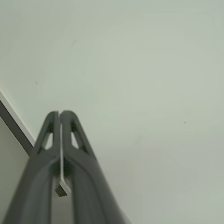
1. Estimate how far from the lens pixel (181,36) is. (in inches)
Around 26.8 in.
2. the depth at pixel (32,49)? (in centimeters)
Around 66.0 cm.
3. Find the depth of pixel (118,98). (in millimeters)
Around 779 mm.
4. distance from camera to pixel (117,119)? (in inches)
Around 32.4 in.
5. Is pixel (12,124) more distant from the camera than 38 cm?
Yes.
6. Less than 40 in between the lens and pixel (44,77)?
Yes.
